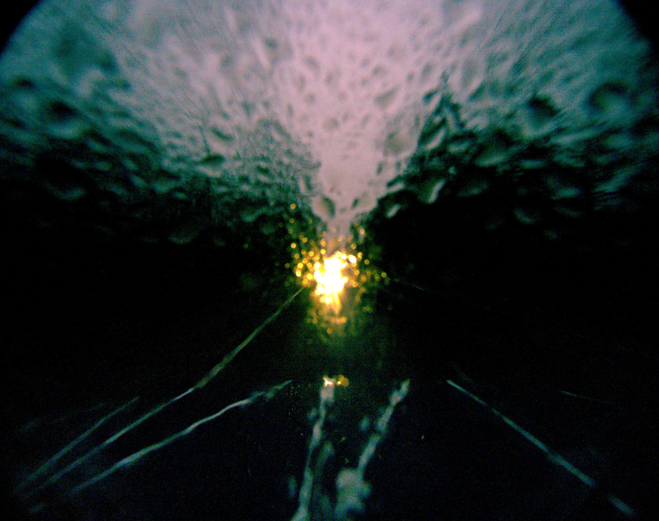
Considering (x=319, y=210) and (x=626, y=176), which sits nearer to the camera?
(x=626, y=176)

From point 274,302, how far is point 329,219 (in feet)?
210

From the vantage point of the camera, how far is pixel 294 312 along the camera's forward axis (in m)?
7.52

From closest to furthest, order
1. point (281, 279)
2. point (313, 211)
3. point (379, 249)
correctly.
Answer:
point (281, 279) < point (313, 211) < point (379, 249)

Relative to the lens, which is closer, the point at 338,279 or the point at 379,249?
the point at 338,279

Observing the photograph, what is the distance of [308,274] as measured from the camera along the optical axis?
3028 cm

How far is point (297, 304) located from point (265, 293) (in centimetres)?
482

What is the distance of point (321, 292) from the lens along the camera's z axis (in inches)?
478

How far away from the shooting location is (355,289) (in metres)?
13.1

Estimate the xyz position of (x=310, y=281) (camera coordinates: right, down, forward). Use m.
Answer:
(-1.59, 1.51, 18.37)

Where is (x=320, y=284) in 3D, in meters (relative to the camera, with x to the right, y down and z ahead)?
(-0.74, 1.53, 16.78)

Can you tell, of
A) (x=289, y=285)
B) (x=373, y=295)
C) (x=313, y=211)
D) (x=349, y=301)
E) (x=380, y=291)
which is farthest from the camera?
(x=313, y=211)

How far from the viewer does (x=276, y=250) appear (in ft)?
135

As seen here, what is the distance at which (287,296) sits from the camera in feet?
37.5

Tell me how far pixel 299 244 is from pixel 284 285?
130ft

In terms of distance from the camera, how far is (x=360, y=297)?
10.2 metres

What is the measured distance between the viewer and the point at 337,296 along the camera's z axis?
10767 millimetres

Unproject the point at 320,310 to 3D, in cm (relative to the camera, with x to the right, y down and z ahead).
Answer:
(-36, 160, 782)

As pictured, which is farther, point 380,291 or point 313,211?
point 313,211

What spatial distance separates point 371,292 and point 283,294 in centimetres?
458

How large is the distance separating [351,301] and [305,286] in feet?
20.7

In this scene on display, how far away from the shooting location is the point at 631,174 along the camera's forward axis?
46.8 feet

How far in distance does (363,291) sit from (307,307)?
172 inches
